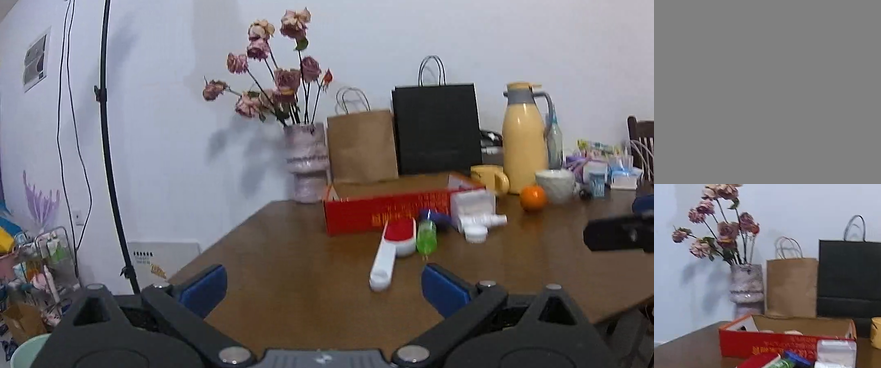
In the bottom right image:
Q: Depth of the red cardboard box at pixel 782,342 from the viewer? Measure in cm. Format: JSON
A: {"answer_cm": 54.9}
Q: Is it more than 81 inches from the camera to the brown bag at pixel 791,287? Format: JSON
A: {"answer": false}
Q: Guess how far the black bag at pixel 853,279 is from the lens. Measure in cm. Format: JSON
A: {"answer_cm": 80.1}
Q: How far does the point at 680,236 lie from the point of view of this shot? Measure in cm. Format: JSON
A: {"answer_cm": 96.8}
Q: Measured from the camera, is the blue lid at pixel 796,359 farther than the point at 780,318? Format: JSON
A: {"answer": false}
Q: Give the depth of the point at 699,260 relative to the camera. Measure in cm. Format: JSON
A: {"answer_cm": 114.3}
